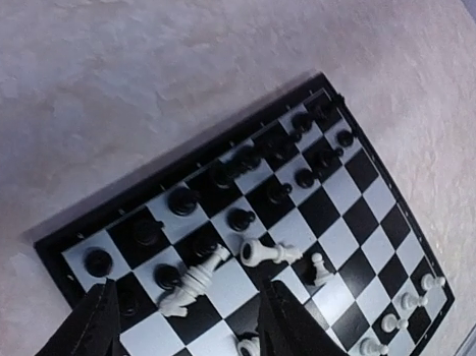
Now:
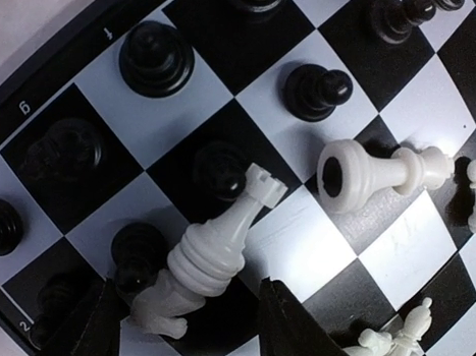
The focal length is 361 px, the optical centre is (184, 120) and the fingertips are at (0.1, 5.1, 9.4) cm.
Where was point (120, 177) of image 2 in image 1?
[161, 246]
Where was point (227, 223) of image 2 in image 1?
[208, 264]
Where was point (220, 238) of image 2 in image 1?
[206, 269]
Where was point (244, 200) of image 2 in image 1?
[215, 255]
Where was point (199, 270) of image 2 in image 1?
[198, 281]
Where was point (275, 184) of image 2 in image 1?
[226, 251]
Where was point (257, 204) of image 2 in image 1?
[219, 258]
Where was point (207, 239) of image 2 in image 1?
[200, 269]
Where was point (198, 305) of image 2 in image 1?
[194, 299]
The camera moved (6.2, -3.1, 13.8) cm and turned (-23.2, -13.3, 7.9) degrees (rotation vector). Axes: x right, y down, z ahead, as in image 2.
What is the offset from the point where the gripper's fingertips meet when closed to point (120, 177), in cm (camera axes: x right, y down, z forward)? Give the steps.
Match in image 1: (161, 246)
Lens distortion: small
Without the rotation = (161, 246) rotated by (23.2, 13.3, -7.9) degrees = (252, 92)
Parallax in x = 252 - 120 = 132 px
Pixels from centre = 252 - 184 = 68 px
Depth = (focal length · move right - pixels from centre · move ahead) / parallax = (361 · 6.2 - 68 · 13.8) / 132 = (2238.2 - 938.4) / 132 = 1299.8 / 132 = 9.8 cm
Right of the camera = (x - centre x) · depth / focal length = (120 - 184) · 9.8 / 361 = -1.7 cm
Down from the camera = (y - centre y) · depth / focal length = (177 - 120) · 9.8 / 361 = 1.5 cm
Offset = (right, down, depth) - fingertips = (-1.7, 1.5, 9.8) - (0.1, 5.1, 9.4) = (-1.8, -3.6, 0.4) cm
If I closed now, would that point be between the fingertips? no
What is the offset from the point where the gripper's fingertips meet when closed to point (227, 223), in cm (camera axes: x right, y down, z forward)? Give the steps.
Match in image 1: (208, 264)
Lens distortion: too large to triangulate
Depth by eye ≈ 8.5 cm
Right of the camera = (x - centre x) · depth / focal length = (227 - 184) · 8.5 / 361 = 1.0 cm
Down from the camera = (y - centre y) · depth / focal length = (223 - 120) · 8.5 / 361 = 2.4 cm
Offset = (right, down, depth) - fingertips = (1.0, 2.4, 8.5) - (0.1, 5.1, 9.4) = (0.9, -2.7, -0.9) cm
If I closed now, would that point be between the fingertips? no
